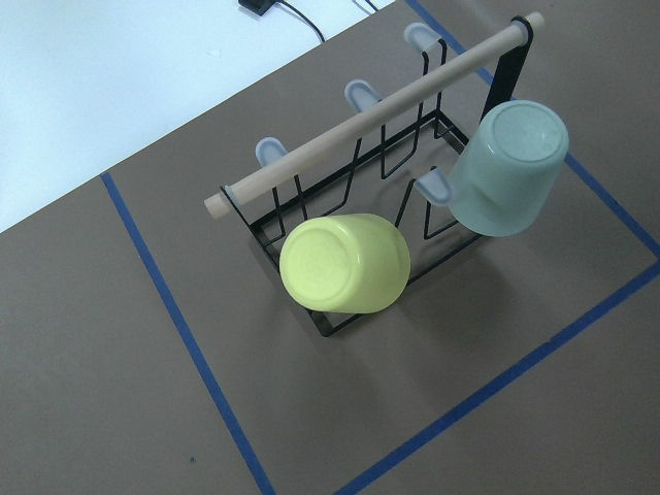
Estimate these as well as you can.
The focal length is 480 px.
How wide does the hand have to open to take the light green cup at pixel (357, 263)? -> 2.4 inches
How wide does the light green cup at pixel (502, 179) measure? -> 2.6 inches
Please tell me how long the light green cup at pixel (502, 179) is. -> 4.1 inches
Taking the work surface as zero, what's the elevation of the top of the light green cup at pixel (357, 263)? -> 6.5 inches
